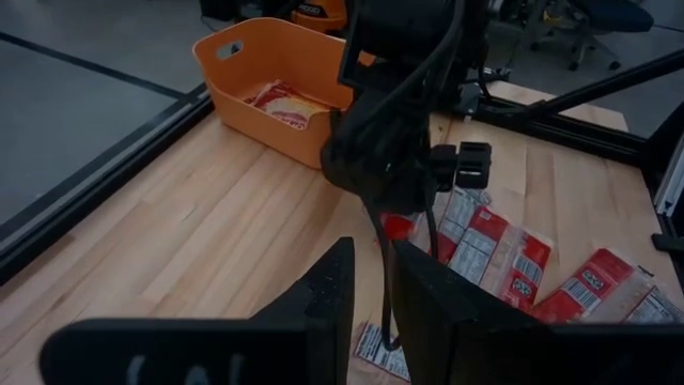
<question>What's the camera depth reading for point (27, 18), in cm?</question>
<answer>Approximately 271.9 cm.</answer>
<question>From where the camera is, is point (625, 189) the more distant one compared to point (428, 58)? (yes/no)</question>
<answer>Yes</answer>
<question>Find which of point (445, 42) and point (315, 98) lies farther from the camera.</question>
<answer>point (315, 98)</answer>
<question>Point (666, 18) is how far from the camera, in cm?</question>
<answer>Around 332.4 cm.</answer>
<question>From the camera, how far is point (187, 34), in cm?</question>
<answer>Somewhere near 279.3 cm.</answer>
